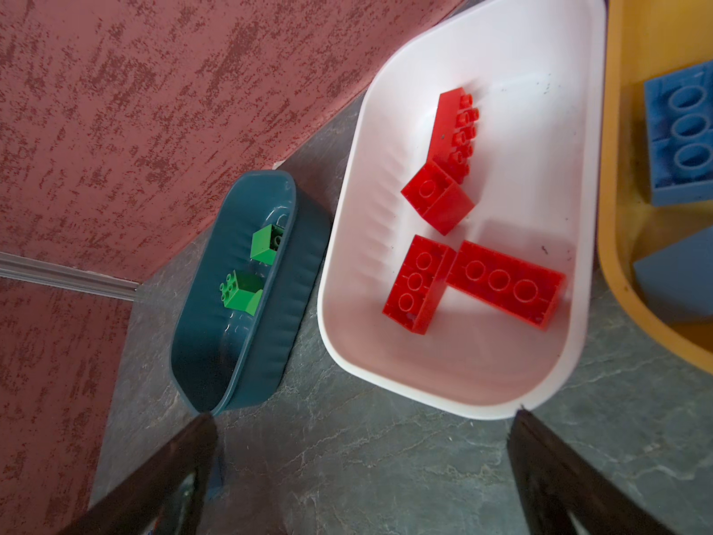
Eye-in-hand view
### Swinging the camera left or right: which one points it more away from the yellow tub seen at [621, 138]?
left

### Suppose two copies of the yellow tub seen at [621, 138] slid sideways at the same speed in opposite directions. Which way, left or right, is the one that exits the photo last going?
left

